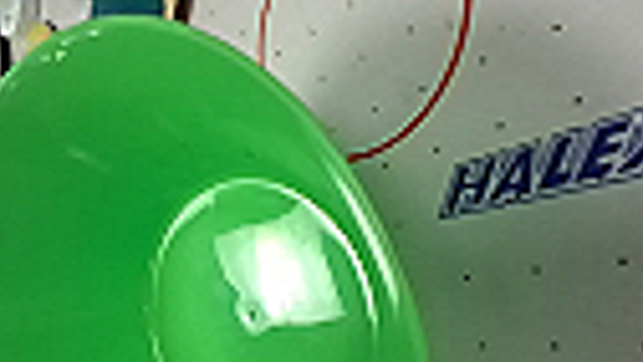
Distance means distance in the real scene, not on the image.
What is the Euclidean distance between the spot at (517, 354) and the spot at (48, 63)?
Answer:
17.7 centimetres
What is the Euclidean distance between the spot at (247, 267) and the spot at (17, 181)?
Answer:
9.0 centimetres
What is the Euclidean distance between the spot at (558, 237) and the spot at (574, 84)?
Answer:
4.8 centimetres
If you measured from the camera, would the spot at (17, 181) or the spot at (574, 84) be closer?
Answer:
the spot at (574, 84)
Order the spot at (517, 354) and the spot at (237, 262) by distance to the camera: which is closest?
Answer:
the spot at (517, 354)
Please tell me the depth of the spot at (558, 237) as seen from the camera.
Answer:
14.5 centimetres
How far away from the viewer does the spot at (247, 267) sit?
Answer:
17.8 centimetres
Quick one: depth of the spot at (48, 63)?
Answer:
14.2 centimetres
